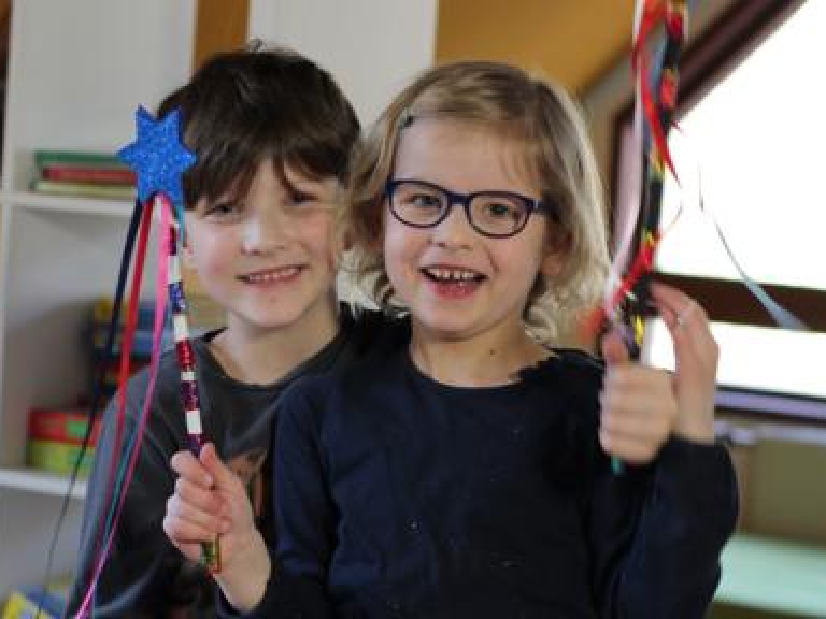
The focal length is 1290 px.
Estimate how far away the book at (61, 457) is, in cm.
216.4
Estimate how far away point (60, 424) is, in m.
2.165
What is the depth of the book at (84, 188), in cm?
210.4
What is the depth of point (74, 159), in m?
2.113
